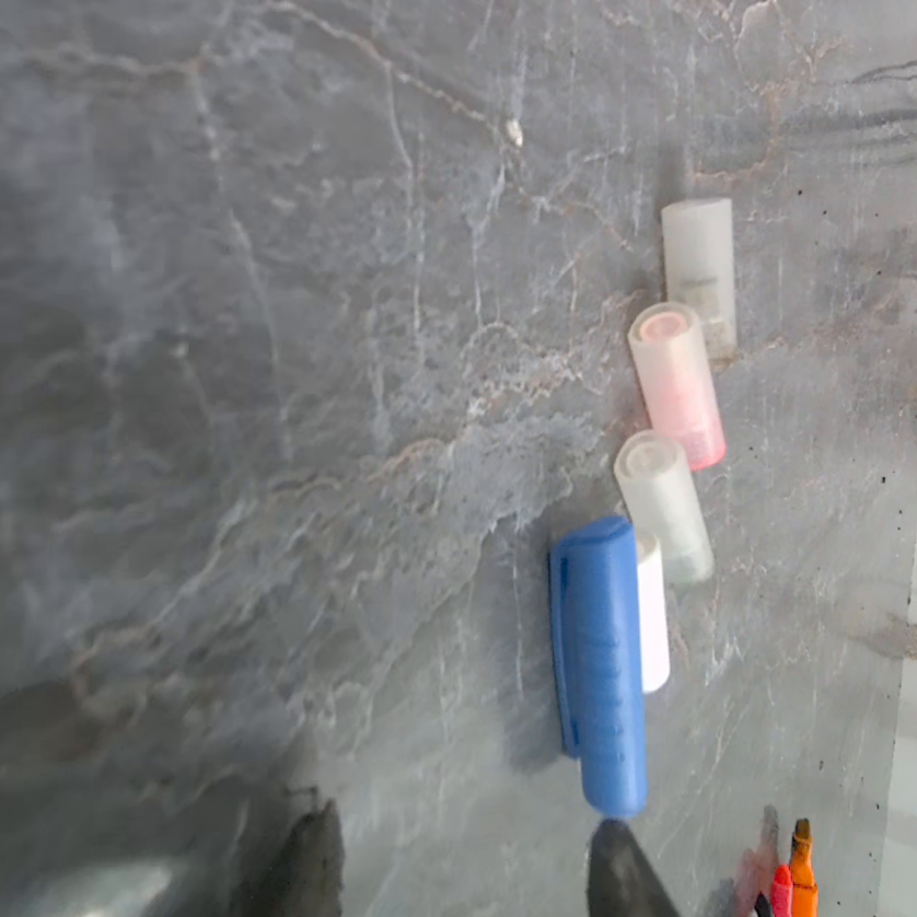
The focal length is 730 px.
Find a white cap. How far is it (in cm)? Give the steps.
Location: (658, 489)
Endpoints: (639, 433), (688, 583)
Apparent size = sqrt((688 - 639)^2 + (583 - 433)^2) = 158 px
True size ≈ 3.6 cm
Distance = focal length * true size / apparent size = 730 * 3.6 / 158 = 16.6 cm
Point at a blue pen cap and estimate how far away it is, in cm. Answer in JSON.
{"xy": [592, 563], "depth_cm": 13.1}
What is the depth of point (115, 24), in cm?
7.1
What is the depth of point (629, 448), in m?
0.16
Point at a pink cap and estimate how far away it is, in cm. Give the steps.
Location: (665, 339)
Endpoints: (659, 304), (693, 470)
Apparent size = sqrt((693 - 659)^2 + (470 - 304)^2) = 169 px
True size ≈ 3.7 cm
Distance = focal length * true size / apparent size = 730 * 3.7 / 169 = 16.0 cm
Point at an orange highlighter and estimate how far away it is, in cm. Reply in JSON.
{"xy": [797, 872], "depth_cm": 31.4}
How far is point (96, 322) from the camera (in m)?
0.07
